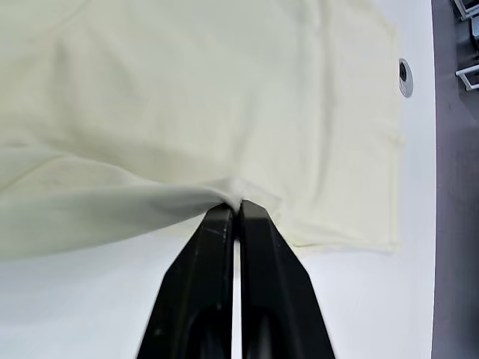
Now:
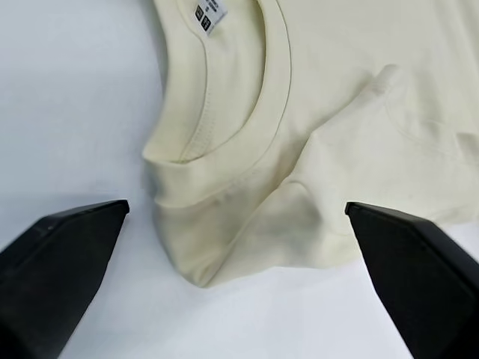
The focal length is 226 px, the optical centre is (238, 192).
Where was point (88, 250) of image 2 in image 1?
on the gripper
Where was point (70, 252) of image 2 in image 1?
on the gripper
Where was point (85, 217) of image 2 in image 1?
on the gripper
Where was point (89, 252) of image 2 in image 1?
on the gripper
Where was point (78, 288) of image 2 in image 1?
on the gripper
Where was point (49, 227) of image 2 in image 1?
on the gripper
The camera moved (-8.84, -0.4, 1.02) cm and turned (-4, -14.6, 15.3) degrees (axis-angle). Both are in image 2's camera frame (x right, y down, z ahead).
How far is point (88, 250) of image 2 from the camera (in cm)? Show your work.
Match in image 1: it moves with the camera, so can't triangulate
Estimated depth ≈ 7.5 cm
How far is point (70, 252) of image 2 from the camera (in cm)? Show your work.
Match in image 1: it moves with the camera, so can't triangulate
Estimated depth ≈ 6.6 cm
